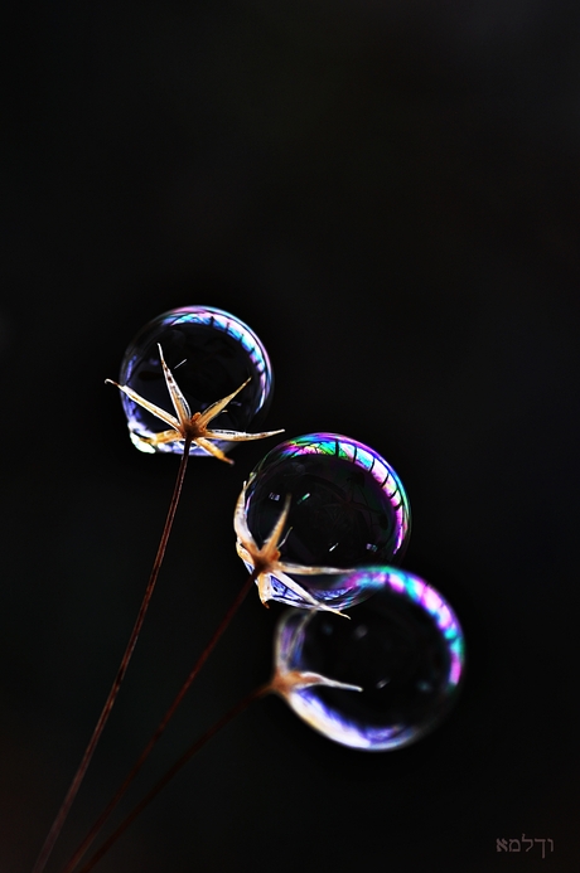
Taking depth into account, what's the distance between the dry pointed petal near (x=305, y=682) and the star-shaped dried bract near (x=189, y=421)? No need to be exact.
About 4 cm

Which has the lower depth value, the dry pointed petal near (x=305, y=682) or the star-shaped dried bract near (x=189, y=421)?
The dry pointed petal

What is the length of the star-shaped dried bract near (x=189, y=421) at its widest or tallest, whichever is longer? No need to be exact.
About 2 cm

